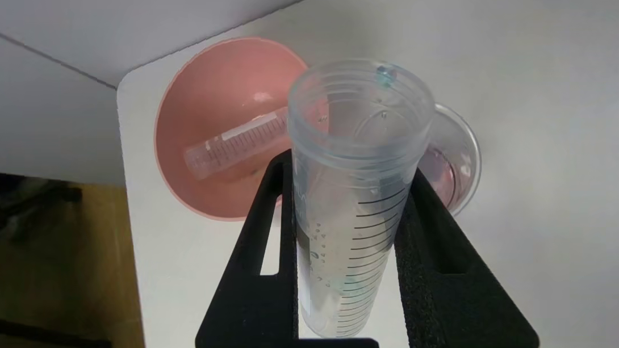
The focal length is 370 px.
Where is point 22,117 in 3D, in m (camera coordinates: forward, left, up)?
(0.462, 0.363, 0.072)

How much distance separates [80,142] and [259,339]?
63.0 centimetres

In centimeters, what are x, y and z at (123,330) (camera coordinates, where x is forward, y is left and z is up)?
(120.6, 61.5, -51.9)

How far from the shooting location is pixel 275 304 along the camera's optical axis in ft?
0.235

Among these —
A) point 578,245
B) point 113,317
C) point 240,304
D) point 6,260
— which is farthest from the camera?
point 6,260

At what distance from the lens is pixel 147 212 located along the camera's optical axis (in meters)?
0.409

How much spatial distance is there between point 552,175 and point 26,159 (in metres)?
0.725

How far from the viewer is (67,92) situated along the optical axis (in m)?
0.432

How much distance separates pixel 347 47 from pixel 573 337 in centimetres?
30.7

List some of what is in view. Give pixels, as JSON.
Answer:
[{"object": "clear graduated plastic tube", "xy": [358, 160]}]

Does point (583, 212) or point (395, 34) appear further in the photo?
point (395, 34)

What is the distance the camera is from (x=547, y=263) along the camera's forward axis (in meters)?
0.284

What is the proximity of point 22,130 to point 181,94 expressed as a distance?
329 millimetres

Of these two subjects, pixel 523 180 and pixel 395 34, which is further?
pixel 395 34

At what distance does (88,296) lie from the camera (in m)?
1.272

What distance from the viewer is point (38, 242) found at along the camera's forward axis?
1375mm

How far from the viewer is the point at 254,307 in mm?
71

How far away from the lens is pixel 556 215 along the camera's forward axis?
287 millimetres
